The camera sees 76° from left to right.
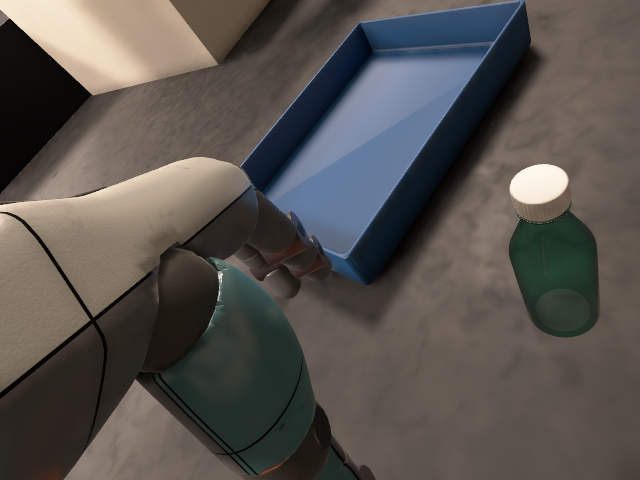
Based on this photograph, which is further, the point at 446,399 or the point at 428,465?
the point at 446,399

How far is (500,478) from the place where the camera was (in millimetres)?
295

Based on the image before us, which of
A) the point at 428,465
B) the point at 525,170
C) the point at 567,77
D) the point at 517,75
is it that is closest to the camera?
the point at 525,170

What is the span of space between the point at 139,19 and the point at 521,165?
3.570ft

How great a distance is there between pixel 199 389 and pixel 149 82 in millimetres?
1476

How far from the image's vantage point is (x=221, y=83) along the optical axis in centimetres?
102.2

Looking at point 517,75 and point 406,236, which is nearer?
point 406,236

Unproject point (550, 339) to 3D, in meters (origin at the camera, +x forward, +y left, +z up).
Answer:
(0.330, -0.185, -0.080)

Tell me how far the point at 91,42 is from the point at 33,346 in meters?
1.566

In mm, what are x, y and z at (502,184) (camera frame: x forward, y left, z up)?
(438, -194, 59)

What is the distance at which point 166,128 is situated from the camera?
1033mm

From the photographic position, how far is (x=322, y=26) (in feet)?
2.996

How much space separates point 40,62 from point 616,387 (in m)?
1.925

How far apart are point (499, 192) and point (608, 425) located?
0.767 feet

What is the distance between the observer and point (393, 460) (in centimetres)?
33.7

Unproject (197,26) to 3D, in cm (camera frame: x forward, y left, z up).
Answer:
(104.8, 31.2, 54.4)

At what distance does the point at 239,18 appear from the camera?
3.737ft

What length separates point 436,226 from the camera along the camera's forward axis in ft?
1.474

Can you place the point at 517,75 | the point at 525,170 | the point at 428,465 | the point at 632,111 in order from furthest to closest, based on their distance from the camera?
the point at 517,75 > the point at 632,111 > the point at 428,465 > the point at 525,170

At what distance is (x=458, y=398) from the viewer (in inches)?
13.36

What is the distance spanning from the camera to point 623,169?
15.00 inches

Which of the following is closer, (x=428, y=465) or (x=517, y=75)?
(x=428, y=465)

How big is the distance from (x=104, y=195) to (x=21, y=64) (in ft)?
6.067
